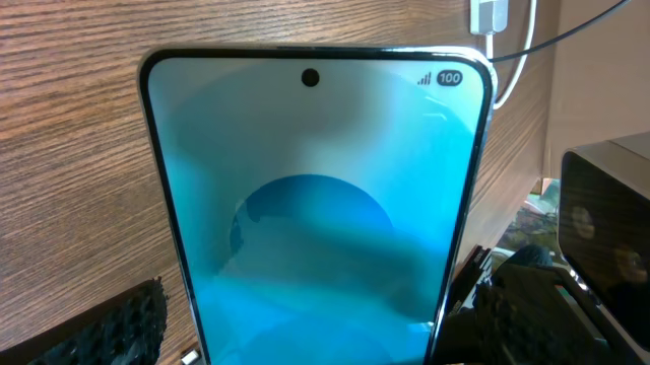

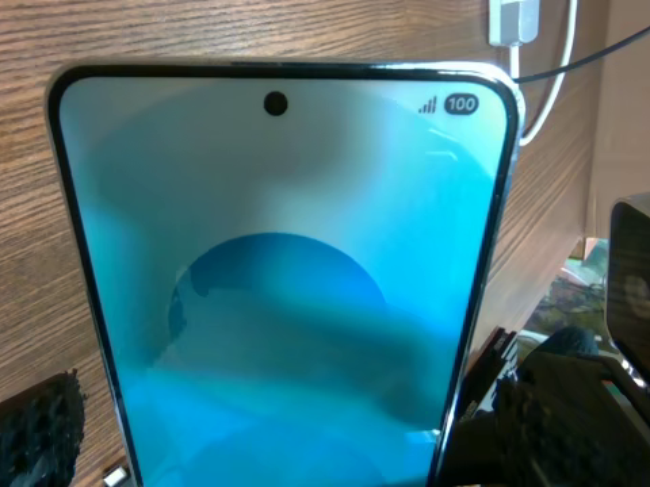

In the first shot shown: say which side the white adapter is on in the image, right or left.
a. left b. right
b.
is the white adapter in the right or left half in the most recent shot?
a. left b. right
b.
